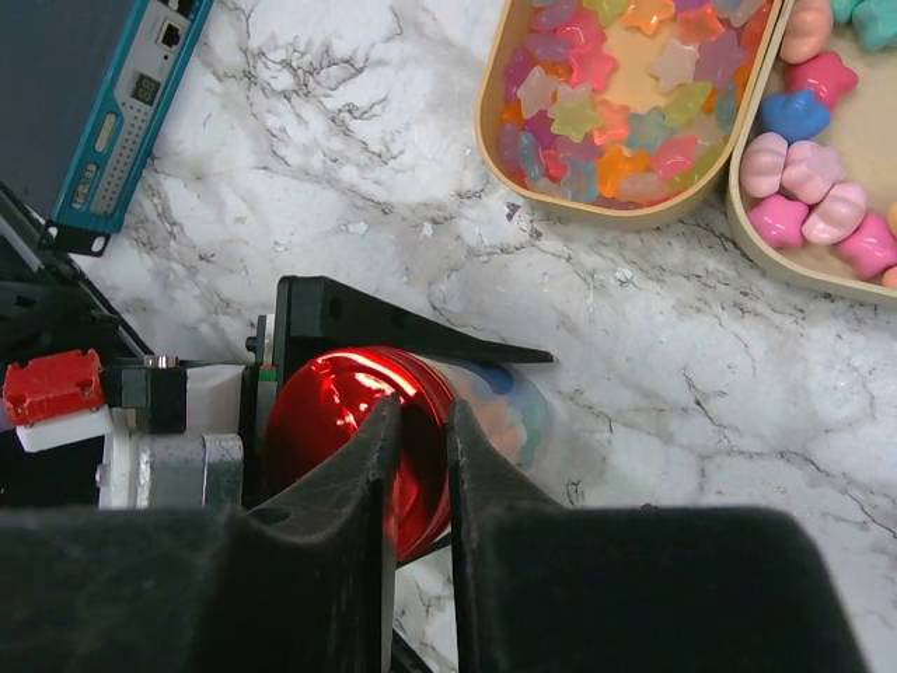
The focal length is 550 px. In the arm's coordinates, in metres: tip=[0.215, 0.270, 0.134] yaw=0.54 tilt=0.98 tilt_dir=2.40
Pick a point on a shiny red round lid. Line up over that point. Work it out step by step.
Shiny red round lid: at (328, 398)
Going straight down, the gripper lands at: (543, 391)
Error right in the picture ≈ -0.029 m
Error up in the picture ≈ 0.004 m
Picture right, in the arm's axes = (cos(yaw), sin(yaw)) = (cos(0.54), sin(0.54)) = (0.858, 0.514)
Picture up, in the arm's axes = (-sin(yaw), cos(yaw)) = (-0.514, 0.858)
Move = error right × picture right + error up × picture up = -0.029 × (0.858, 0.514) + 0.004 × (-0.514, 0.858) = (-0.027, -0.011) m
New position = tip + move = (0.215, 0.270) + (-0.027, -0.011) = (0.188, 0.259) m
Distance to move = √((-0.027)² + (-0.011)²) = 0.029 m
Already lined up (within 0.02 m)? 0.029 ≥ 0.02, so no
